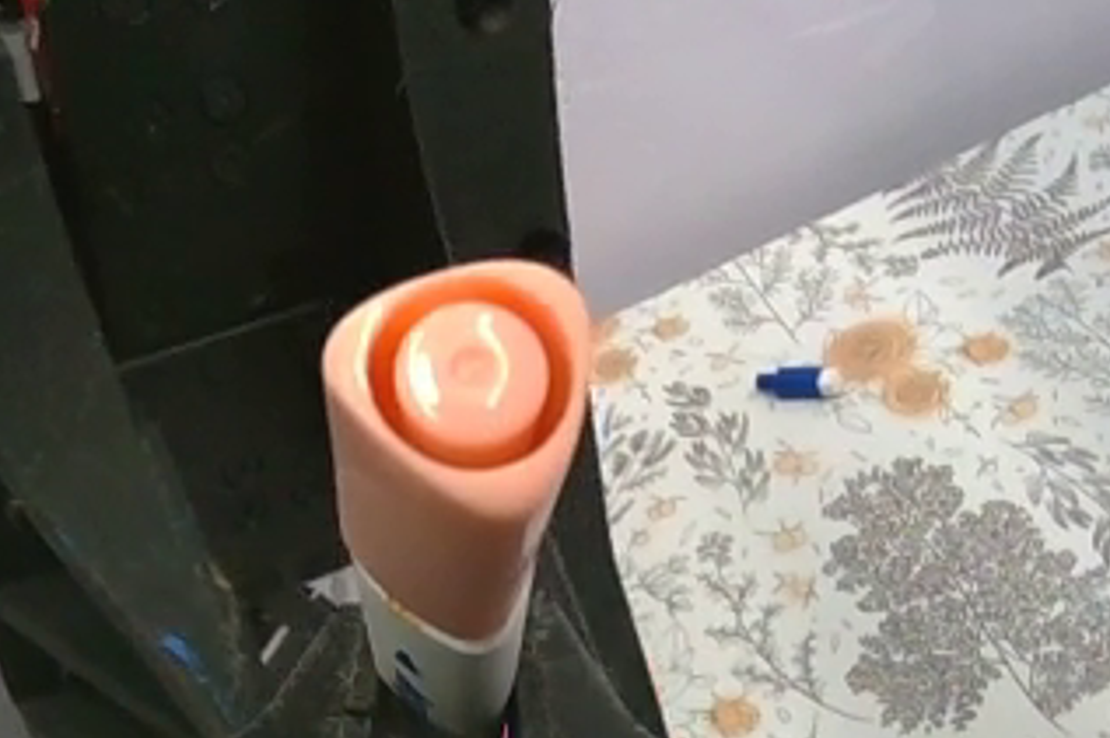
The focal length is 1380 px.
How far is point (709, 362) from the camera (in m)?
0.719
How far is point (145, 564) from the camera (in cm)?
15.5
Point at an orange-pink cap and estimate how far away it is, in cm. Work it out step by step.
Location: (453, 372)
Endpoints: (334, 451), (572, 451)
Size in the image = 572 - 334 = 238 px
Real size ~ 1.6 cm
Depth = focal length * real size / size in the image = 1380 * 1.6 / 238 = 9.3 cm
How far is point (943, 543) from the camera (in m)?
0.575
